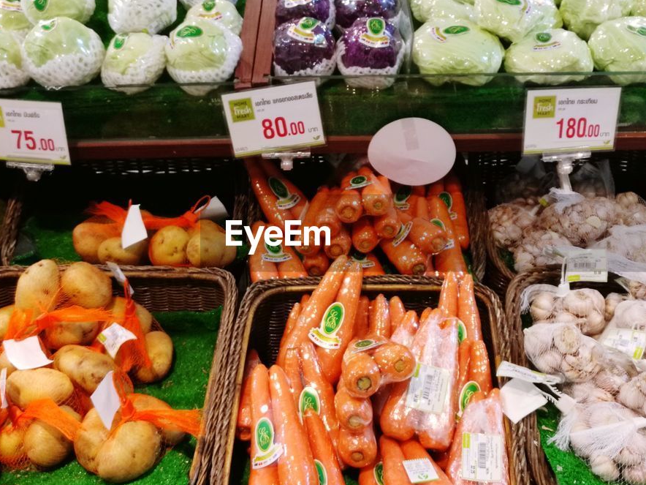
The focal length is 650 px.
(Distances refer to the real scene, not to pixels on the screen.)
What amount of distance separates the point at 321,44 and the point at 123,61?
442 millimetres

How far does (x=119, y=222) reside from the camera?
5.95 feet

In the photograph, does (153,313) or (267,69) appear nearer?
(267,69)

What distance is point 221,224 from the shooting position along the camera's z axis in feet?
6.19

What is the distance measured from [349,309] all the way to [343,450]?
13.3 inches

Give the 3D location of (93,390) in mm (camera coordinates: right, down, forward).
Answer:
(-500, 323, 1432)

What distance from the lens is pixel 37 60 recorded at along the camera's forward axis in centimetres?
139

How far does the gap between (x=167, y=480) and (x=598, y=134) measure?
111 centimetres

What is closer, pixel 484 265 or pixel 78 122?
pixel 78 122

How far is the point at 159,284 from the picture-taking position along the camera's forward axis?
5.57 ft

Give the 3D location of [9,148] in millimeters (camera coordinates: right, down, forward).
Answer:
(-692, -209, 1443)

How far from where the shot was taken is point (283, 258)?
1771 millimetres

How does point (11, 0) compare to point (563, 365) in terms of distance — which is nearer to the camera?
point (563, 365)

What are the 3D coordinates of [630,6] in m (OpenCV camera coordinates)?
(0.80, -0.61, 1.65)

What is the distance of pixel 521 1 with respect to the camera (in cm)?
153

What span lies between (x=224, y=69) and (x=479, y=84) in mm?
544

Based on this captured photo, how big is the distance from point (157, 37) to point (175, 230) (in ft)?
1.66

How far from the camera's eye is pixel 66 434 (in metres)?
1.32

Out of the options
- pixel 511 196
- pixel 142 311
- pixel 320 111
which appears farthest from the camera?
pixel 511 196

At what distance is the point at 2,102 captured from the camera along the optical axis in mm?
1403

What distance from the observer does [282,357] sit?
151 cm

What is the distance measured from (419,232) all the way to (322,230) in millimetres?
258

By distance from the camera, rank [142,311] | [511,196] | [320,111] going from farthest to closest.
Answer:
[511,196]
[142,311]
[320,111]
